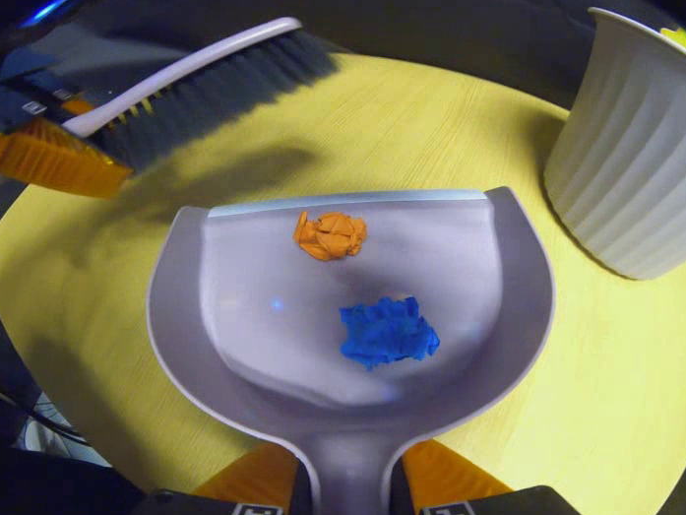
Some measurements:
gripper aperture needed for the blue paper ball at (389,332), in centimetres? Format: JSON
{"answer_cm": 4.4}
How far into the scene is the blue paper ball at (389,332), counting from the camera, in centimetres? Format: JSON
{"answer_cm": 15.3}
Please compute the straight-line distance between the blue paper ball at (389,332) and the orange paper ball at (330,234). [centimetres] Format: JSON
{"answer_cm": 6.8}
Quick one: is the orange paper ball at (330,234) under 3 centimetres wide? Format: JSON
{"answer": false}
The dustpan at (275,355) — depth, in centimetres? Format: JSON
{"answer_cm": 16.2}
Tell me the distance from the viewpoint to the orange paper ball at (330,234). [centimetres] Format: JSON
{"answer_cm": 17.0}
